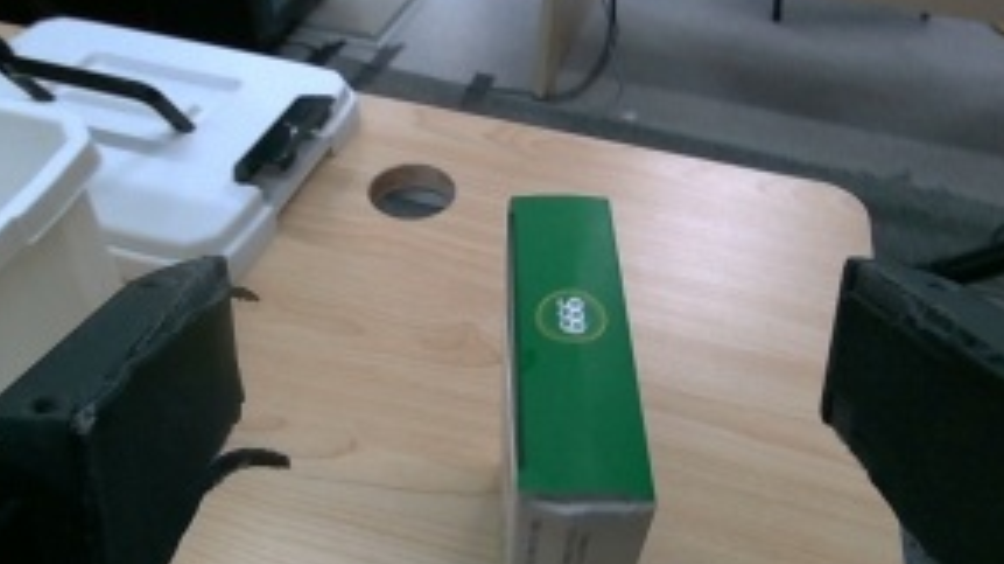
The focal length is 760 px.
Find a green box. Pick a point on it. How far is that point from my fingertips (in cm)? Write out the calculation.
Where the fingertips would meet: at (530, 299), depth ~ 11.2 cm
Green box: at (578, 488), depth ~ 14.5 cm
Ahead = object depth - fingertip depth = 14.5 - 11.2 = 3.3 cm
Right of the fingertips ~ 1.2 cm
Down from the fingertips ~ 3.8 cm
Straight-line distance = sqrt(ahead**2 + right**2 + down**2) = sqrt(3.3**2 + 1.2**2 + 3.8**2) = 5.2 cm
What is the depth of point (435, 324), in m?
0.362
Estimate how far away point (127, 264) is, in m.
0.367
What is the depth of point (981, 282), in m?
1.291
